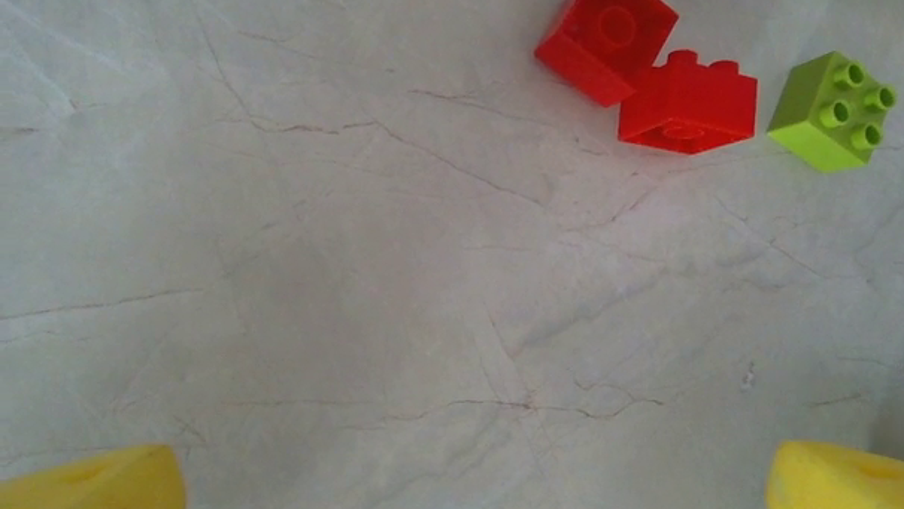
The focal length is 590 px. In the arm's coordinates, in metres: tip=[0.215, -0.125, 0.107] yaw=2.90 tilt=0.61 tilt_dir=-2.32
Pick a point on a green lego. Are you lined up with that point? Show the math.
Green lego: pixel (836, 111)
Where the gripper would land if lowered vertically: (377, 388)
Offset right in the picture ≈ 0.160 m
Offset up in the picture ≈ 0.093 m
Picture right, in the arm's axes = (cos(yaw), sin(yaw)) = (cos(2.90), sin(2.90)) = (-0.971, 0.239)
Picture up, in the arm's axes = (-sin(yaw), cos(yaw)) = (-0.239, -0.971)
Move = offset right × picture right + offset up × picture up = 0.160 × (-0.971, 0.239) + 0.093 × (-0.239, -0.971) = (-0.178, -0.052) m
Target = tip + move = (0.215, -0.125) + (-0.178, -0.052) = (0.037, -0.177) m
Distance to move = √((-0.178)² + (-0.052)²) = 0.185 m
Lined up (within 0.02 m)? 0.185 ≥ 0.02, so no
